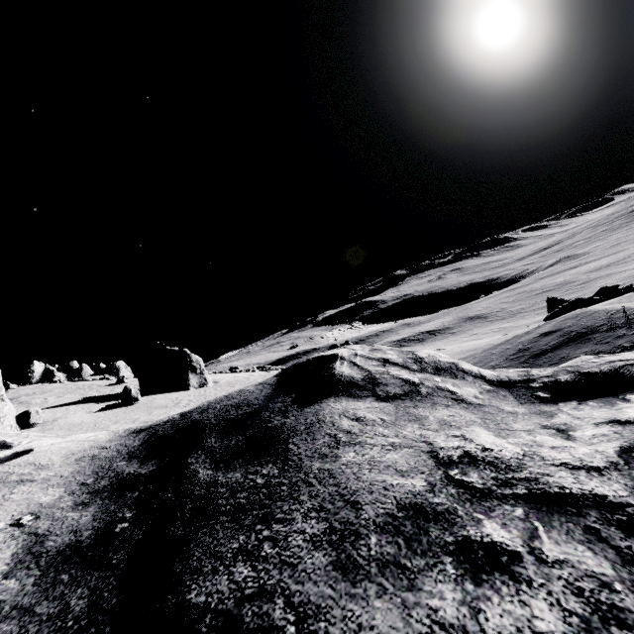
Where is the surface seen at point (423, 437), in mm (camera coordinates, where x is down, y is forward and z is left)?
(1412, 3719, -1249)

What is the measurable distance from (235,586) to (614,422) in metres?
4.23

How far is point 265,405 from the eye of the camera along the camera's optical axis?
5.10 meters

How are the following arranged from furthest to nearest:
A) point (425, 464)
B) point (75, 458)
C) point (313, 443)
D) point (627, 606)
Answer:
point (75, 458)
point (313, 443)
point (425, 464)
point (627, 606)

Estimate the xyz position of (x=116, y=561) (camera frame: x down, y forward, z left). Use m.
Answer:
(2.44, 3.17, 2.00)

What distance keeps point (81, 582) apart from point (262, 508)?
6.14 feet

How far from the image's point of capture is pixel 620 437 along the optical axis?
3246 millimetres

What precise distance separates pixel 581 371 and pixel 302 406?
449 cm

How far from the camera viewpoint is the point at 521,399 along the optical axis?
4918mm

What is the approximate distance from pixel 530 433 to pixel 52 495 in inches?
253

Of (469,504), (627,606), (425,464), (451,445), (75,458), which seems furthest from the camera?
(75,458)

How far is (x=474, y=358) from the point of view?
1048cm

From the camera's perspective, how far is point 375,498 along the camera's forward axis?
9.40 feet

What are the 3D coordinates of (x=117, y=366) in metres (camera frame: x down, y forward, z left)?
(5.76, 37.22, 23.44)

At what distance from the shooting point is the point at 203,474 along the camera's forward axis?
3969 mm

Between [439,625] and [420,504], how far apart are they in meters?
0.88

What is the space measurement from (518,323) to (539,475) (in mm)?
51823

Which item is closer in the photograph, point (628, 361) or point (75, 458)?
point (628, 361)

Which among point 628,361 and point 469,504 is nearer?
point 469,504

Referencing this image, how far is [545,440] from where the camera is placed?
11.8ft

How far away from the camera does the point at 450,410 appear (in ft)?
14.3

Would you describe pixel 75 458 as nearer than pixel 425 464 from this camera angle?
No

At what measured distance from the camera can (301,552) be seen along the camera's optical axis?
8.23ft
